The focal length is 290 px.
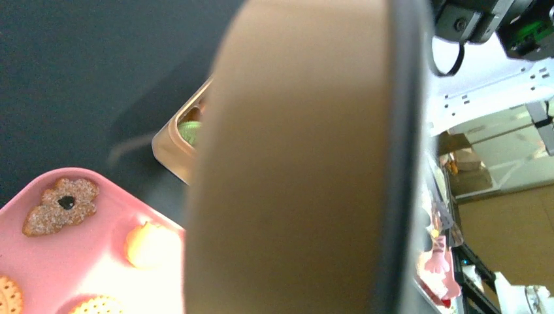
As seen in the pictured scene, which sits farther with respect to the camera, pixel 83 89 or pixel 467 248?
pixel 467 248

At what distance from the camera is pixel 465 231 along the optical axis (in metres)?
2.950

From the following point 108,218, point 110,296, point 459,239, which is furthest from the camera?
point 459,239

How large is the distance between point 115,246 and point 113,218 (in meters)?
0.024

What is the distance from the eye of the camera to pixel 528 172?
2.784m

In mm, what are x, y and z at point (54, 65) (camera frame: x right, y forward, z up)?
(-206, 257, 85)

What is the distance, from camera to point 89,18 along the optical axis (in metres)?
0.294

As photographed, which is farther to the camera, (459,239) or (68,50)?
(459,239)

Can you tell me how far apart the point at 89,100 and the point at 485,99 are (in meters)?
0.568

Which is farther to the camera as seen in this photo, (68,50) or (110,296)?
(68,50)

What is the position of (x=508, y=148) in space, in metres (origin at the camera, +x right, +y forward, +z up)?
(2.260, 2.773, 0.103)

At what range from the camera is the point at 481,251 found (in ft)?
8.844

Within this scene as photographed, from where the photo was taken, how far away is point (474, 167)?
3.011 meters

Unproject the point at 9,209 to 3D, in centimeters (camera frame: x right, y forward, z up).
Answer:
(-19.2, 20.0, -3.6)

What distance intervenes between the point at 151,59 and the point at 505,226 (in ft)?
11.186

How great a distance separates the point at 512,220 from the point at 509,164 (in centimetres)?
56.2

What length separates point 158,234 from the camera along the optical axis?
10.19 inches

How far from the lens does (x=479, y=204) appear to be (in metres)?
3.053

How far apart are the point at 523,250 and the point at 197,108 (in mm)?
3212

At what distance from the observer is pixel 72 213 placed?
222 millimetres

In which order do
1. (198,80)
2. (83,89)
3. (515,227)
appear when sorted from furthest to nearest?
(515,227) → (198,80) → (83,89)

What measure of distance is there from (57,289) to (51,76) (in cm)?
18.1

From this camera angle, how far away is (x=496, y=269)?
98.70 inches
